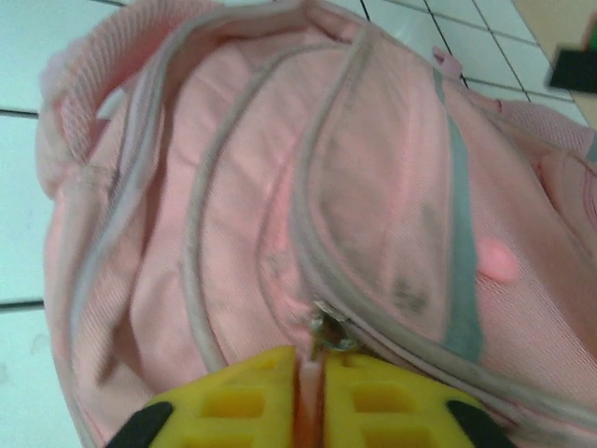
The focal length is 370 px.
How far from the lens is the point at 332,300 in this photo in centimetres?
10.0

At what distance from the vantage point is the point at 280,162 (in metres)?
0.147

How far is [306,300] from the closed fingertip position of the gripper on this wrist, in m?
0.021

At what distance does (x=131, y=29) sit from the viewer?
0.512 feet

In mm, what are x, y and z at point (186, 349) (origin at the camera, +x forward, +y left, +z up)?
(113, 35, -37)

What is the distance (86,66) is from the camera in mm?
143

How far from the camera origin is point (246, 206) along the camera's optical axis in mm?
133

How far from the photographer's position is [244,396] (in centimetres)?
7.0

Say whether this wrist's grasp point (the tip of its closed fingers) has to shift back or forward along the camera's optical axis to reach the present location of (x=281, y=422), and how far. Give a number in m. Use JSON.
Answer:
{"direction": "back", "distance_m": 0.034}

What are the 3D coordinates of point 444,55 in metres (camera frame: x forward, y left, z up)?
(0.382, -0.153, 0.180)

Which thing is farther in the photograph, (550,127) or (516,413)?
(550,127)

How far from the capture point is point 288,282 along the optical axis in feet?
0.379

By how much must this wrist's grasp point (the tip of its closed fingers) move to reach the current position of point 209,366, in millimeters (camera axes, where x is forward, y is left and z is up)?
(14, 28, -6)

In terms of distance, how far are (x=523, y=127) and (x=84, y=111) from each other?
26.7cm

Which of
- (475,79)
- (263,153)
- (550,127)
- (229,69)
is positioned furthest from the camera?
(475,79)

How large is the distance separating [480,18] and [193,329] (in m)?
0.534

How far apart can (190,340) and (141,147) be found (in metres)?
0.074

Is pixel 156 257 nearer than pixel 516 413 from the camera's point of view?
No

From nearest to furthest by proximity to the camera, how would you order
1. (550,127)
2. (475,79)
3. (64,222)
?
(64,222)
(550,127)
(475,79)

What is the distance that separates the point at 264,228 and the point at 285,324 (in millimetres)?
35

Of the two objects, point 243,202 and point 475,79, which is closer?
point 243,202

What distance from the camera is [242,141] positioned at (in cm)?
15.0

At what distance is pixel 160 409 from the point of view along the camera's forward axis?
0.062 meters

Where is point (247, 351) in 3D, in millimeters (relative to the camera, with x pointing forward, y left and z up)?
(110, 15, -37)

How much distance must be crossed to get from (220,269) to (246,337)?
0.024m

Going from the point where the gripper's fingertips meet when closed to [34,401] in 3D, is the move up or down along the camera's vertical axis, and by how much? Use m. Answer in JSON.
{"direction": "down", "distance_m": 0.032}

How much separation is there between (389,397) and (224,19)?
0.578 feet
